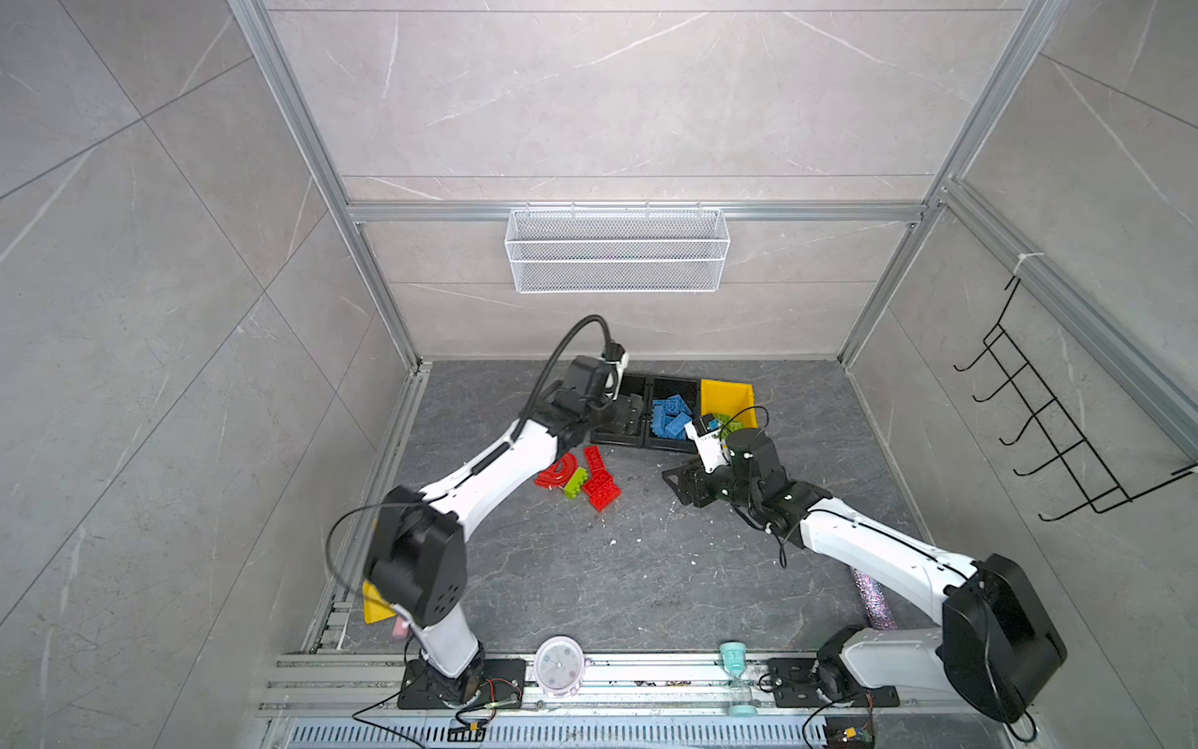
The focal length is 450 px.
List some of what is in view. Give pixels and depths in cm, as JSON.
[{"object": "white wire mesh basket", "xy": [575, 248], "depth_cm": 91.9}, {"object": "green lego beside arch", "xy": [578, 479], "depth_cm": 97.1}, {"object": "black wire hook rack", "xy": [1052, 416], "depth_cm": 70.6}]
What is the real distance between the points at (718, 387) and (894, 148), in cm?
57.3
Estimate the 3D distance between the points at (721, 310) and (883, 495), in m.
0.557
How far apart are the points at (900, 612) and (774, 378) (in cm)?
58.4
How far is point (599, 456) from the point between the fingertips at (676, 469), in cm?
22.8
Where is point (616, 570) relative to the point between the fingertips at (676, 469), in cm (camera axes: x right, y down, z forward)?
-11.3, 19.9, 2.2
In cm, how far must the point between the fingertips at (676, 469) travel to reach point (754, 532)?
23.4
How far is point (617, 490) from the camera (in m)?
0.972
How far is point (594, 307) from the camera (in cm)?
114.3
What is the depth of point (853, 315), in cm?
116.7
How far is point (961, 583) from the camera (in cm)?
44.4
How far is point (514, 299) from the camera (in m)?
1.133
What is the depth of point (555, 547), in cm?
90.4
